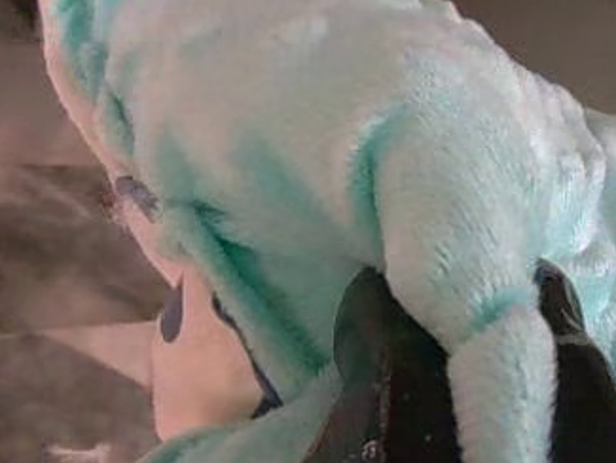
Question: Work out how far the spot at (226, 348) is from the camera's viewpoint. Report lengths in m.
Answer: About 0.127 m.

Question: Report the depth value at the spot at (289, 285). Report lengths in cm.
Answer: About 11.3 cm.

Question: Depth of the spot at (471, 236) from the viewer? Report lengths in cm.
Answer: About 7.3 cm.

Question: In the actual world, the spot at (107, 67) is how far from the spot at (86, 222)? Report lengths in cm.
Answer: About 100.2 cm.

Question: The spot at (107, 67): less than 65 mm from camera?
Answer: No.

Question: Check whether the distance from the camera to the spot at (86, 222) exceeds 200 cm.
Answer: No.

